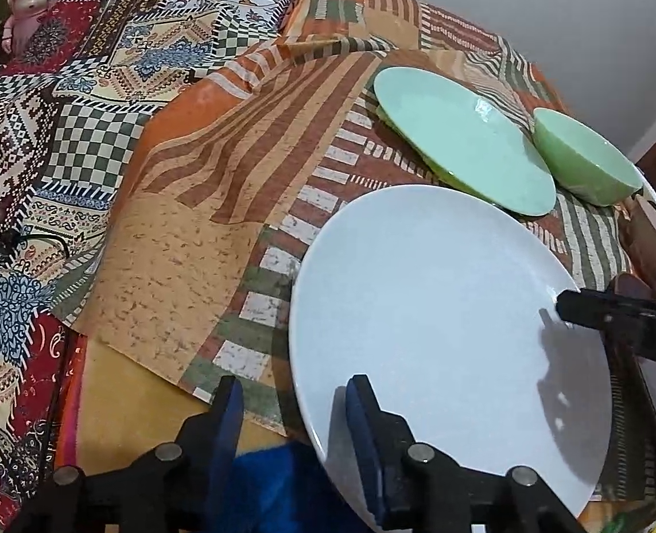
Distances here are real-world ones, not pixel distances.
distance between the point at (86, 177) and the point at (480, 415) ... 38.9 centimeters.
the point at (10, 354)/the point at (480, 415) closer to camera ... The point at (480, 415).
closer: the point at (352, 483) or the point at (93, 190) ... The point at (352, 483).
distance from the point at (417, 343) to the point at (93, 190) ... 34.0 centimeters.
